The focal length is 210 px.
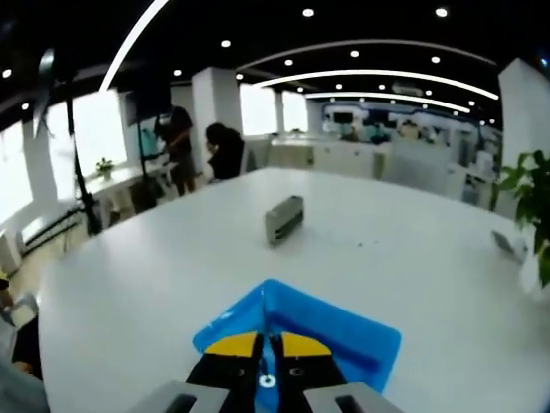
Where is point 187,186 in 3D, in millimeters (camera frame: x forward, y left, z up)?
(2569, 1131, 277)

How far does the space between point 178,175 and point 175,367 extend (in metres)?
2.538

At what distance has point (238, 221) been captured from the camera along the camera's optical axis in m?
0.538

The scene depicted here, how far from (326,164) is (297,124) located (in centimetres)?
387.9

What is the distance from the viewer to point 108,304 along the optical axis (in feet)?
0.818

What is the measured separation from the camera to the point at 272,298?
24.1 centimetres

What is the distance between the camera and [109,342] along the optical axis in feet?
0.586

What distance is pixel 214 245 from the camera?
43.1 centimetres

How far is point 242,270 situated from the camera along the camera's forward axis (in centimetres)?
34.8

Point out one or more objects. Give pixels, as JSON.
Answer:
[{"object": "small pale ring", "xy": [266, 379]}]

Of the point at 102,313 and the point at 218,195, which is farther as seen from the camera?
the point at 218,195

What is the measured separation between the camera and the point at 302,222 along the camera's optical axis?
514 millimetres

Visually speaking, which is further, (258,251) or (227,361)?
(258,251)

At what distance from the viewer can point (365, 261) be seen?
0.350m

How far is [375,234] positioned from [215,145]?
1.628 meters

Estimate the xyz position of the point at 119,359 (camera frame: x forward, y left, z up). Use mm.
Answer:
(158, 199, -190)

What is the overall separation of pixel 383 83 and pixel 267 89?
10.734 feet

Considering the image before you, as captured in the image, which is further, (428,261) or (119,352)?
(428,261)
